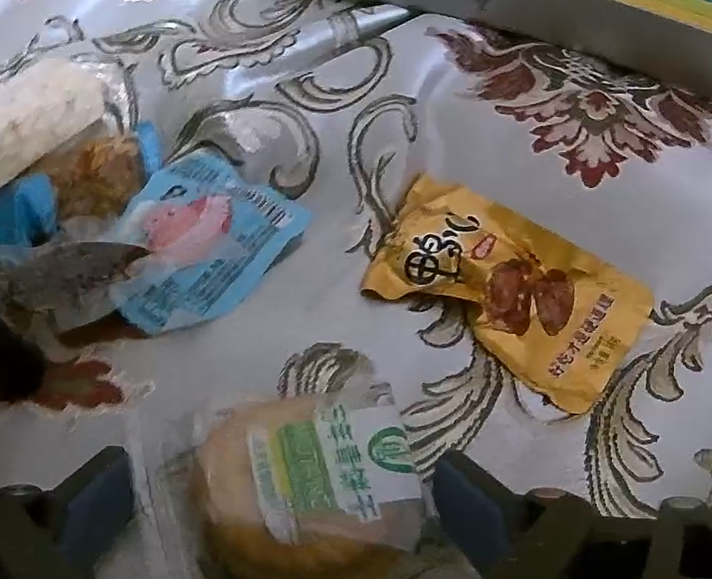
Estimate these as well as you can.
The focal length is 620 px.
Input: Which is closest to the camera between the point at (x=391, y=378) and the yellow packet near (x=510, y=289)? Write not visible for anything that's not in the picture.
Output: point at (x=391, y=378)
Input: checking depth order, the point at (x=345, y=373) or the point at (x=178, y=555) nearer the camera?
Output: point at (x=178, y=555)
